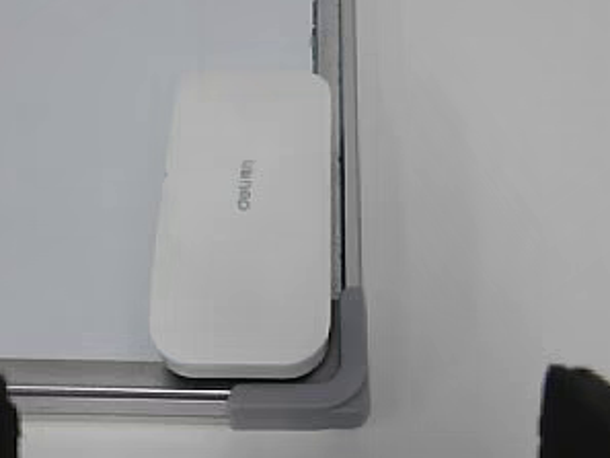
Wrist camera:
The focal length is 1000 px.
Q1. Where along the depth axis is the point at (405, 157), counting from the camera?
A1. 41.9 centimetres

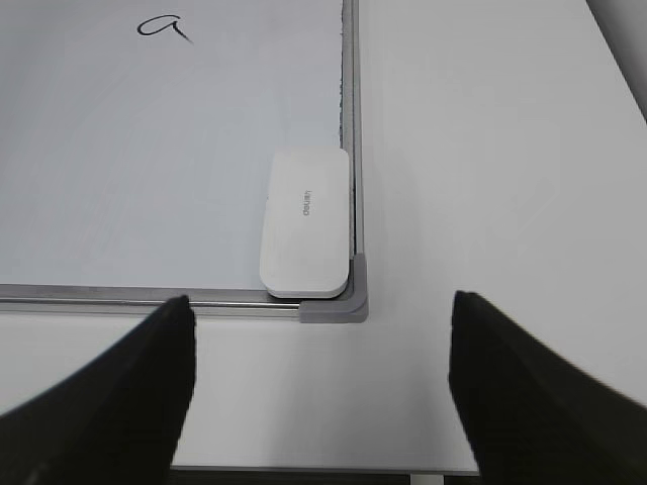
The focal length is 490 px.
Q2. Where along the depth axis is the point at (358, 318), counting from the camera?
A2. 35.0 centimetres

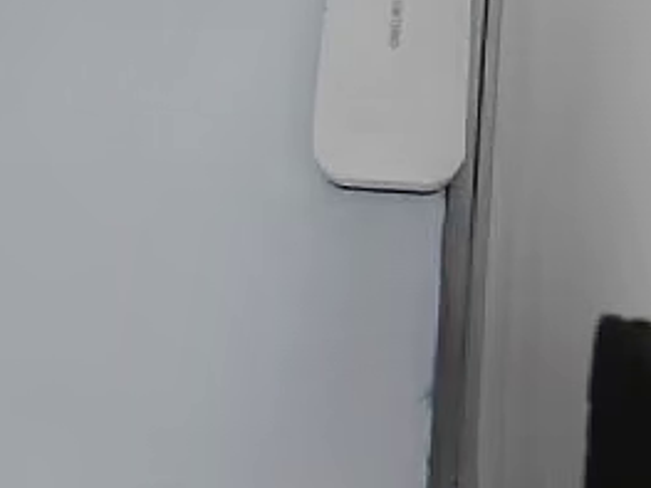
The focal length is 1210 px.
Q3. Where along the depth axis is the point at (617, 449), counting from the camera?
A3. 11.4 centimetres

